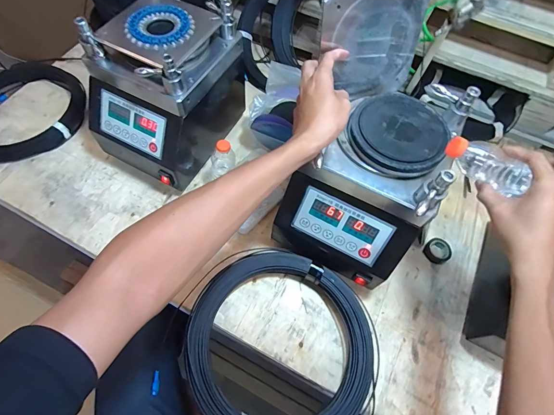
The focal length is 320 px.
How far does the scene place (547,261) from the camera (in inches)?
13.27

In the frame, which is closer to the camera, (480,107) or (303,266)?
(303,266)

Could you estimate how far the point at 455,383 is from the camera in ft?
1.89

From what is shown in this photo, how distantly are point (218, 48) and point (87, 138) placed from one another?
41.1cm

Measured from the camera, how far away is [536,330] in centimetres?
32.0

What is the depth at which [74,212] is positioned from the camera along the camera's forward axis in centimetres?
67.0

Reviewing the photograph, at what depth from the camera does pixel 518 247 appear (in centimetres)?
35.2

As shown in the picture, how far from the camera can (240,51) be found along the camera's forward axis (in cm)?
63.5

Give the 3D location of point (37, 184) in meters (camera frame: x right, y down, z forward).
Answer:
(-0.539, -0.051, 0.689)

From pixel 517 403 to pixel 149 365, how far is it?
1.698 feet

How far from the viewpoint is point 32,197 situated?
66.8 centimetres

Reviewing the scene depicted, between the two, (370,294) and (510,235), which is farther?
(370,294)

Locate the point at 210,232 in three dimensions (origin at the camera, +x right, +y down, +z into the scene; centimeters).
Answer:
(-6.9, 2.5, 32.2)

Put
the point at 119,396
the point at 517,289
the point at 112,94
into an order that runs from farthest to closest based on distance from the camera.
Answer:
the point at 112,94, the point at 119,396, the point at 517,289

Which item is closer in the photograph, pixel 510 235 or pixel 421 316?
pixel 510 235

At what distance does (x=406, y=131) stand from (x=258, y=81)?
0.57 metres

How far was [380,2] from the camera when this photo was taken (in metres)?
0.44

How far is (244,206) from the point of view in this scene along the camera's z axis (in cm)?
34.8

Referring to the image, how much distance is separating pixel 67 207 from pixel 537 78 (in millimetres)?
1174

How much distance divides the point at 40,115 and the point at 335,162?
2.511ft

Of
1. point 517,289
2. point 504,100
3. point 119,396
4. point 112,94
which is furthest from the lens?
point 504,100

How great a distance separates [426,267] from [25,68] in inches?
44.31

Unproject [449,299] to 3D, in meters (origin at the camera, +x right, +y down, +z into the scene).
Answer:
(0.338, 0.180, 0.640)
